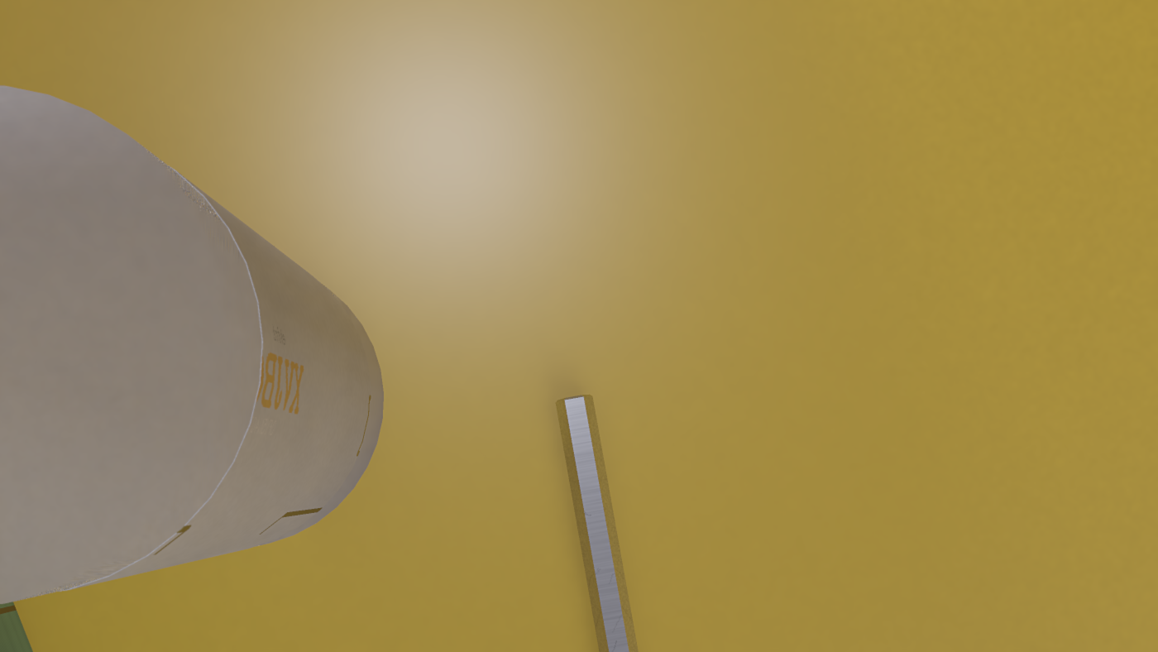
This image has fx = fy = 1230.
Which is further into the scene, the spot at pixel (138, 216) or the spot at pixel (789, 19)?
=> The spot at pixel (789, 19).
Which is further into the scene, the spot at pixel (62, 579) or the spot at pixel (428, 46)?
=> The spot at pixel (428, 46).
Which is further into the scene, the spot at pixel (643, 390) or the spot at pixel (47, 182)?
=> The spot at pixel (643, 390).
